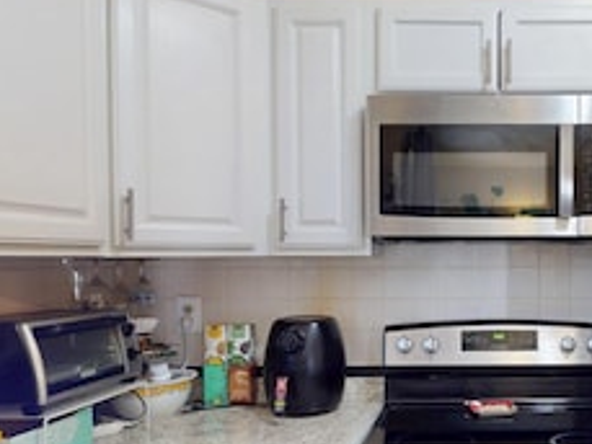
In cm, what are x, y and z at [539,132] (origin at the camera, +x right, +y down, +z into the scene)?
(65, -24, 166)

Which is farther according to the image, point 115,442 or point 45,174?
point 115,442

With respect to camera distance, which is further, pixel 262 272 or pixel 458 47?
pixel 262 272

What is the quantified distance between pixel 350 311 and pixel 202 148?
70cm

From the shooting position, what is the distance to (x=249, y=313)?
89.0 inches

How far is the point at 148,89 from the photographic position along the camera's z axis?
1.77 metres

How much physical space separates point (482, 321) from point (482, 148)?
60 cm

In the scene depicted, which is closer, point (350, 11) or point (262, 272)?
point (350, 11)

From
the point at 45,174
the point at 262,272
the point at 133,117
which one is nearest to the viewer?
the point at 45,174

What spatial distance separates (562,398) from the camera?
6.16 feet

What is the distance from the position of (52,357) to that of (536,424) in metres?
1.25

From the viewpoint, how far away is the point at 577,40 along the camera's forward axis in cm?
175

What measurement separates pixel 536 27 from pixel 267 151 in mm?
835

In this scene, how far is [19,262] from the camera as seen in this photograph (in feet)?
6.55

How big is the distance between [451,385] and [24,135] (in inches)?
51.5

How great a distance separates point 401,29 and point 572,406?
4.06ft

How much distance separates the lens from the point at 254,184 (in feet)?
6.29

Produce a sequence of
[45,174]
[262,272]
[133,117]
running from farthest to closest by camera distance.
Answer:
[262,272] > [133,117] > [45,174]

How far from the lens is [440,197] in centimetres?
173

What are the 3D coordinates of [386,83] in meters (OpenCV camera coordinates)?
(0.27, -0.39, 1.88)

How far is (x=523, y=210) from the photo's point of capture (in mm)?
1661

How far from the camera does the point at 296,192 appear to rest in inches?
76.2

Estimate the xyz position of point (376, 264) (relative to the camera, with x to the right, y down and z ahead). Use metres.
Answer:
(0.28, 0.14, 2.15)
